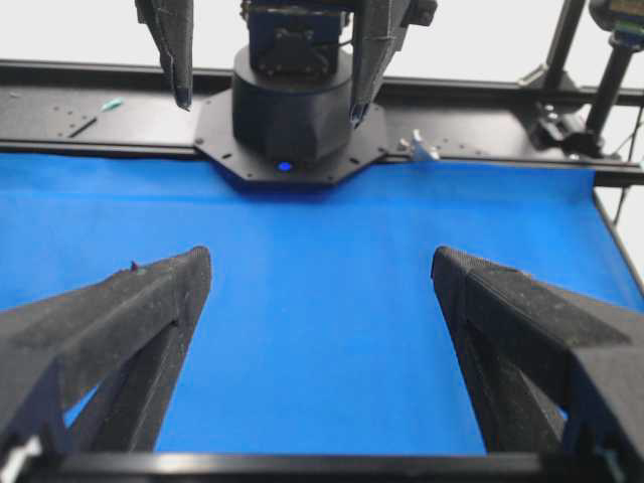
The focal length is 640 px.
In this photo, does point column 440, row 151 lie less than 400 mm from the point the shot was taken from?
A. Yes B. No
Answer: B
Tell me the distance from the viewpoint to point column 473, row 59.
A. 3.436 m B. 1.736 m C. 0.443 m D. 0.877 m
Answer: D
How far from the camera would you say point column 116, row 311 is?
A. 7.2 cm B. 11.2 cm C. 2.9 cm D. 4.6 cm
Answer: B
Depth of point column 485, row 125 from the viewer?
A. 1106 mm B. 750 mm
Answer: B
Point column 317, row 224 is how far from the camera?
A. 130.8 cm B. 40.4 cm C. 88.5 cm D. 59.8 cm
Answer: D
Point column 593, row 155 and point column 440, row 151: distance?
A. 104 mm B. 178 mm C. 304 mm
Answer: B
